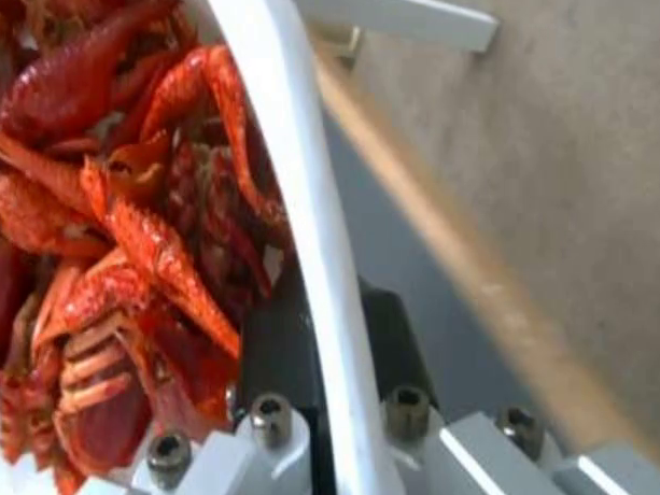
Could you estimate how far the point at (656,191) is from the camera, in feet? Answer: Its depth is about 3.7 feet.
Can you tell if the point at (550,74) is more than 2 feet away from the camera? (yes/no) Answer: yes
Estimate the distance from the camera to the point at (439,114). [feet] Answer: Close to 4.9 feet.
what depth is the point at (542,283) at
[feet] Answer: Around 4.1 feet.
Depth reading at the point at (572,234), in feet? Answer: 4.1 feet or so.
Measure the point at (542,283) to the point at (550,74), straight line. [feet] Answer: Just about 1.2 feet.
Straight-line distance, the point at (570,152) to the point at (656,191), in feet? Answer: Approximately 0.6 feet.
